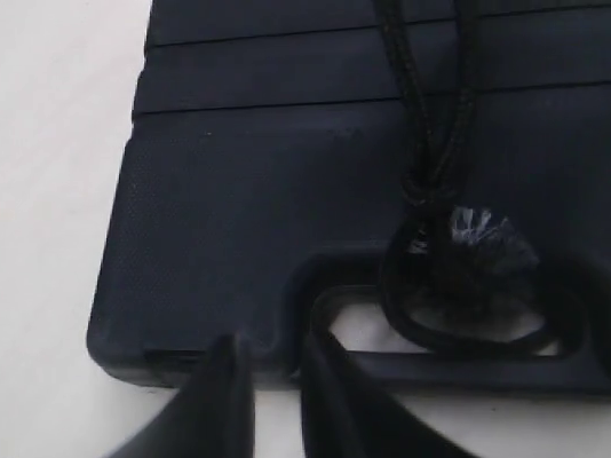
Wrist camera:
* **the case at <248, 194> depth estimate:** 22 cm
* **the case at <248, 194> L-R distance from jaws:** 1 cm to the left
